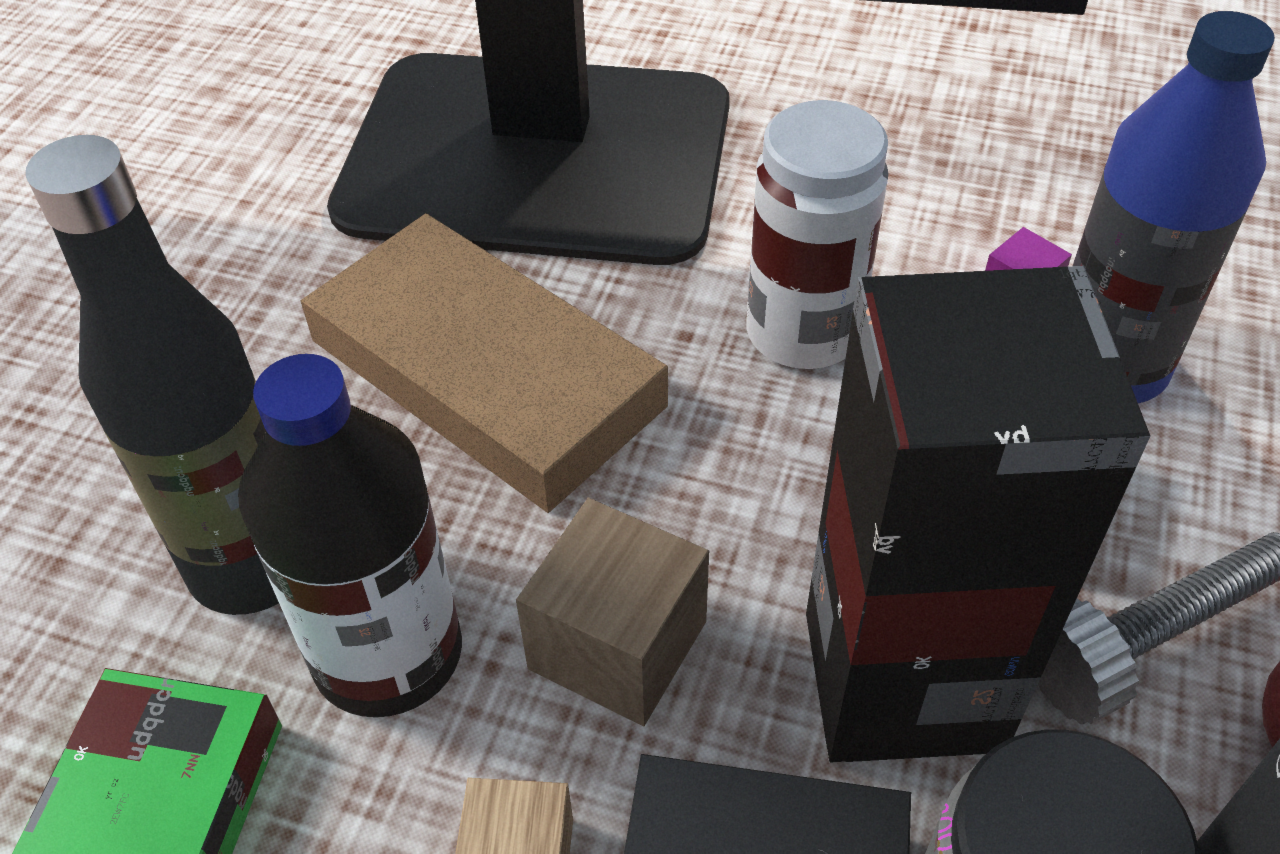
**Question:** Distance of the box at (962, 503) from the lens, in cm? No need to be exact.
**Answer:** 39 centimeters.

**Question:** Distance of the block at (614, 609) from the lens, in cm? No need to be exact.
**Answer:** 51 centimeters.

**Question:** Distance of the jar at (814, 229) from the lens, in cm? No need to be exact.
**Answer:** 59 centimeters.

**Question:** Distance of the bottle at (1177, 198) from the lens, in cm? No need to be exact.
**Answer:** 55 centimeters.

**Question:** Distance of the surface at (1012, 846) from the lens, in cm? No need to be exact.
**Answer:** 40 centimeters.

**Question:** Distance of the surface at (969, 765) from the lens, in cm? No need to be exact.
**Answer:** 53 centimeters.

